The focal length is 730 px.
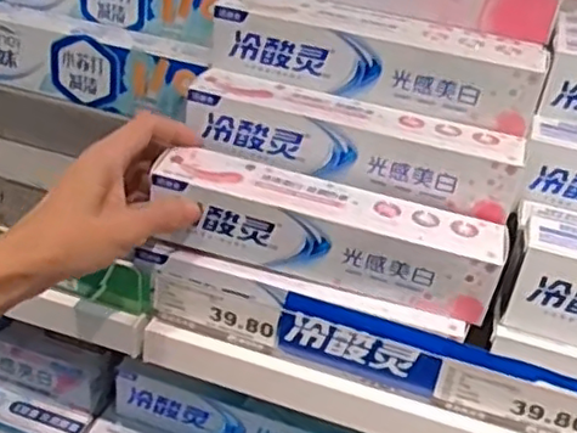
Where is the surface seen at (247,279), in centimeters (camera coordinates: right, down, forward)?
(-2.7, 4.1, 48.1)

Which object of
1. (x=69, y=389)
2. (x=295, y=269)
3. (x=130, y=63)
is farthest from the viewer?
(x=69, y=389)

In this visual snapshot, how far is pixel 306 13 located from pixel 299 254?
0.168 m

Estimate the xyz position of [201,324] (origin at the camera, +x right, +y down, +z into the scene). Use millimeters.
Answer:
(-61, 75, 508)

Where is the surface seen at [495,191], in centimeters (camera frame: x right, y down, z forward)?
(13.0, -1.6, 46.3)

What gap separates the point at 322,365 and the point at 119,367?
0.219 meters

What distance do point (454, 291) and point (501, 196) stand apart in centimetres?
6.7

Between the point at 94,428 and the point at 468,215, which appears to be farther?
the point at 94,428

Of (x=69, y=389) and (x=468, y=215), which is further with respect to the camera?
(x=69, y=389)

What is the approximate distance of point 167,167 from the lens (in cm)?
47.6

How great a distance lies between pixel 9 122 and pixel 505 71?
44.9 centimetres

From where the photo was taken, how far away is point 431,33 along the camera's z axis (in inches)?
19.69

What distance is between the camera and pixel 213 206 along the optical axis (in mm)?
471

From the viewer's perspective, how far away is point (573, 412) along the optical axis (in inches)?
17.68

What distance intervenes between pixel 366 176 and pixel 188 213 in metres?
0.119

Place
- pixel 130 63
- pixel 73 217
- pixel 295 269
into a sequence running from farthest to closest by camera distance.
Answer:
pixel 130 63, pixel 295 269, pixel 73 217

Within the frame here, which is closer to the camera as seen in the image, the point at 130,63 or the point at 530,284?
the point at 530,284

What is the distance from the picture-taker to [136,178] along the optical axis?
50.4 centimetres

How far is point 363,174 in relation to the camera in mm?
484

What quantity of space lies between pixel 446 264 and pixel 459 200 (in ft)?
0.160

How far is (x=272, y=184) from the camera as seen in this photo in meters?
0.474

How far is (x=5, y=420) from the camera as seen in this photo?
2.123 feet

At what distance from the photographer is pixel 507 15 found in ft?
1.723
